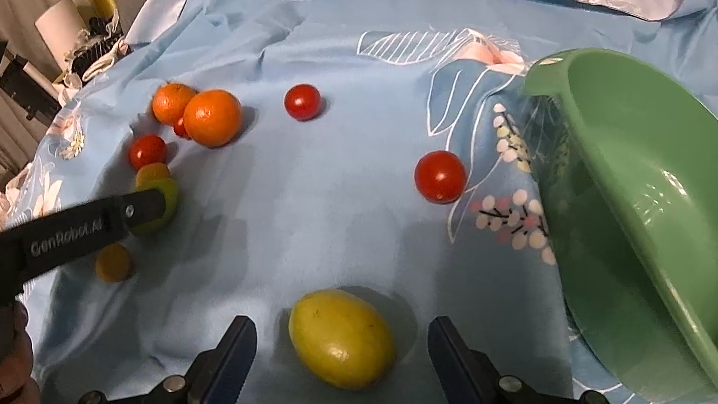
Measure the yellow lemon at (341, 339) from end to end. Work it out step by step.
True size ~ 4.2 cm
Edges: (309, 293), (373, 383)
Size in the image = sqrt((373 - 309)**2 + (383 - 293)**2) = 110 px
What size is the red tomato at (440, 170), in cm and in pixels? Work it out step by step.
True size ~ 2.7 cm
Edges: (440, 150), (440, 204)
Size in the image = 204 - 150 = 54 px
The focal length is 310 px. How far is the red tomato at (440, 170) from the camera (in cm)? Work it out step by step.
Distance from the camera = focal length * true size / size in the image = 310 * 2.7 / 54 = 15.5 cm
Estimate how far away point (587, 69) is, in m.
0.115
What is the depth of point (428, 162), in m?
0.150
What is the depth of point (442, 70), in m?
0.189
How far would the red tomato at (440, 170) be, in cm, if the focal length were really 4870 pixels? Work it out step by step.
Distance from the camera = focal length * true size / size in the image = 4870 * 2.7 / 54 = 243.5 cm
